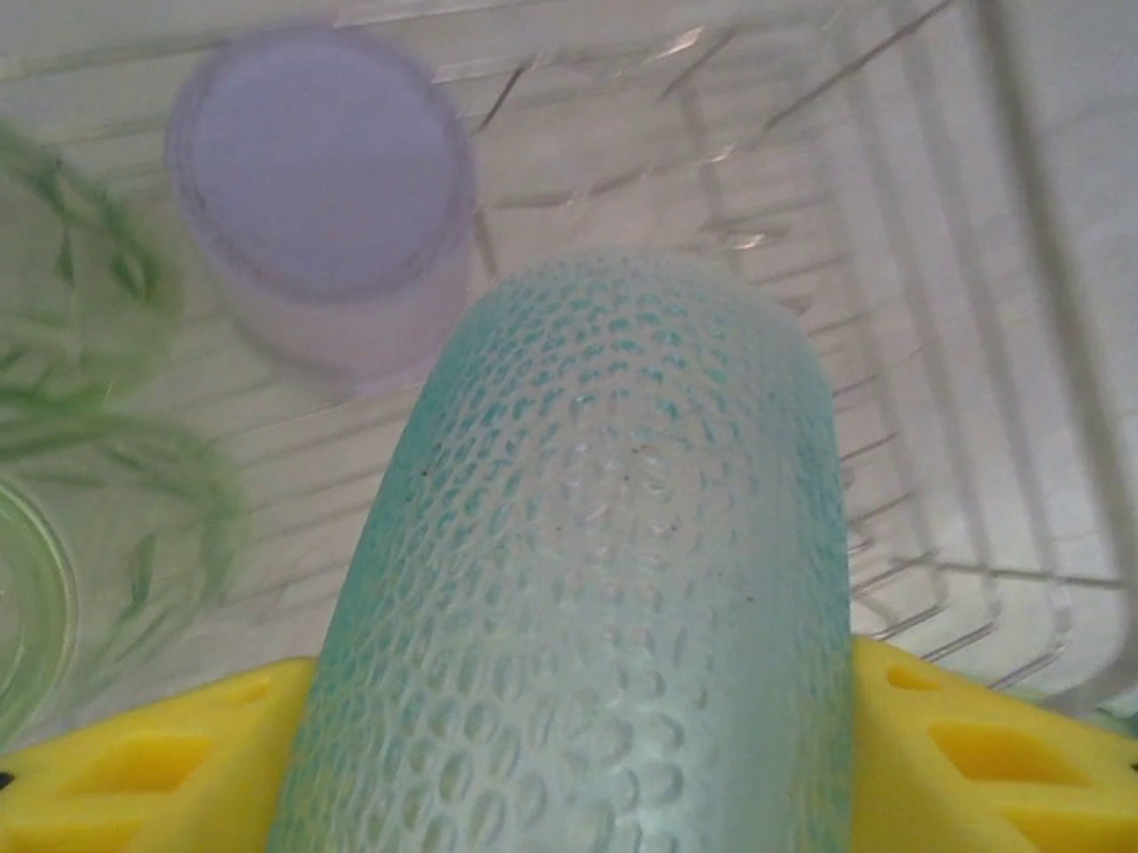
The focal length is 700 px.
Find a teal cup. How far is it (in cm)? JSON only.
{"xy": [585, 534], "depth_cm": 6.9}
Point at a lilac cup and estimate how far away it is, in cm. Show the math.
Location: (322, 178)
Edges: (211, 267), (470, 137)
Size in pixels = sqrt((470 - 211)^2 + (267 - 137)^2) = 290 px
Real size: about 5.9 cm
Distance = focal length * real size / size in pixels = 700 * 5.9 / 290 = 14.2 cm
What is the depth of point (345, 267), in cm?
14.2
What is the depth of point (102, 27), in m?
0.267
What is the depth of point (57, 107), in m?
0.262
